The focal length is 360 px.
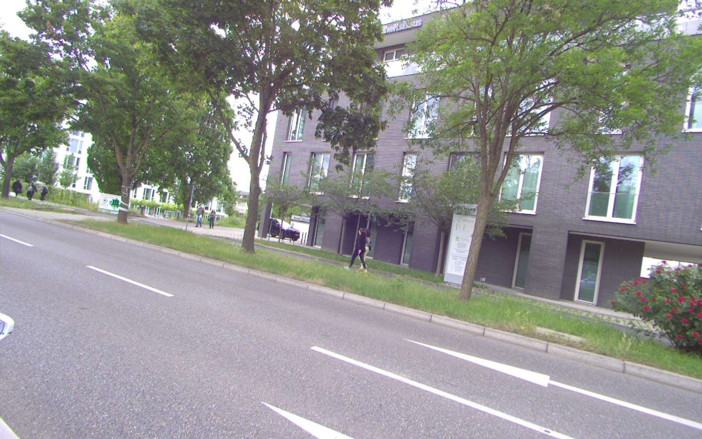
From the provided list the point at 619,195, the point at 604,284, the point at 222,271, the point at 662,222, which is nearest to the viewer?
the point at 222,271

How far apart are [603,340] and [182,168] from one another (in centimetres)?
3463

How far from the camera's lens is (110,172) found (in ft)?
97.1

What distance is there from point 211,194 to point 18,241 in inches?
1036

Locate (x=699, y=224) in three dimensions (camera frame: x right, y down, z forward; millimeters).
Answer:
(12329, -181, 12807)

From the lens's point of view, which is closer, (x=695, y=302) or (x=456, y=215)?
(x=695, y=302)

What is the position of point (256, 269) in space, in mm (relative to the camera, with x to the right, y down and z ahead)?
(-2567, 1028, 9587)

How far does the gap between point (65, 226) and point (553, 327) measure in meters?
17.8

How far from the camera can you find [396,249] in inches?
840

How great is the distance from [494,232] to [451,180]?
3.08m

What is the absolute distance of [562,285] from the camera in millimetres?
15430

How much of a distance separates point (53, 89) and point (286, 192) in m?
11.4

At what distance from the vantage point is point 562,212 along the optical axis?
604 inches

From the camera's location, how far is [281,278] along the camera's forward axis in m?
8.91

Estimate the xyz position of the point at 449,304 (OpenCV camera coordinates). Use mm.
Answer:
(1987, 1489, 7430)

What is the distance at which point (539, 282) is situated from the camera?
51.1 ft

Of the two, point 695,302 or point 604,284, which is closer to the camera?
point 695,302

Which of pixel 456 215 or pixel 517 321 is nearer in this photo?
pixel 517 321

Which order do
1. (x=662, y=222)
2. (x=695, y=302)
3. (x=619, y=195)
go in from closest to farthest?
(x=695, y=302), (x=662, y=222), (x=619, y=195)

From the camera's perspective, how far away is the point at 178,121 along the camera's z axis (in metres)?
16.5

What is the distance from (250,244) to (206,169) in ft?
86.1

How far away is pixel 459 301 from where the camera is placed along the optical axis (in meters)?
8.65

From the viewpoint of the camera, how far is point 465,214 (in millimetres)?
13206
